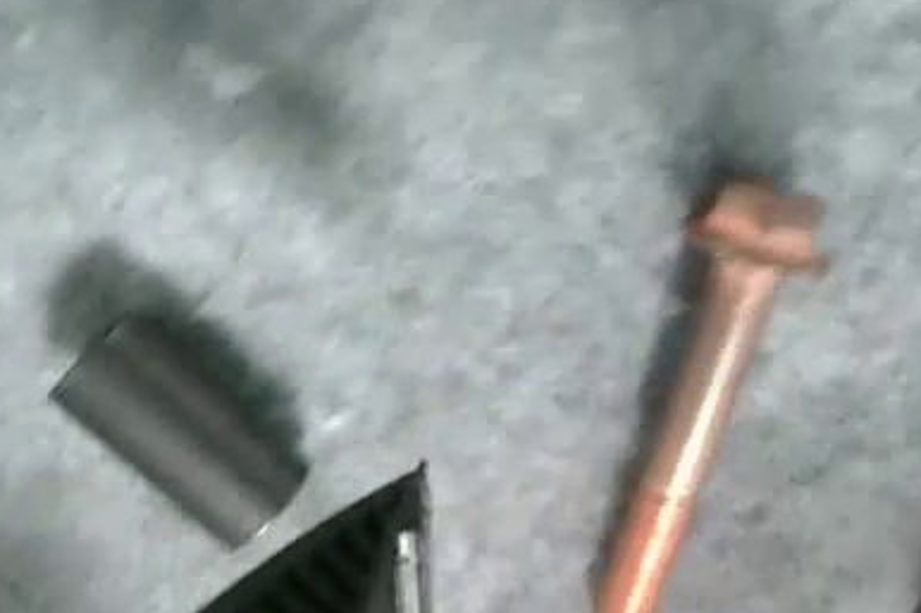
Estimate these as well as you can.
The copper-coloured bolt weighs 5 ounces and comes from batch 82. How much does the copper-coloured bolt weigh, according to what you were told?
5 ounces
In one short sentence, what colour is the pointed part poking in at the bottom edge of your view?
It is black.
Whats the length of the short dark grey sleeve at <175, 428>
3.3 centimeters
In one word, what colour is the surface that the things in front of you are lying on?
Grey
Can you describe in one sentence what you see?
A dark grey cylinder and a copper-coloured bolt lie on a mottled grey surface, with a pointed black part poking in at the bottom edge.
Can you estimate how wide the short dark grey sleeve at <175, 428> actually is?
1.6 centimeters
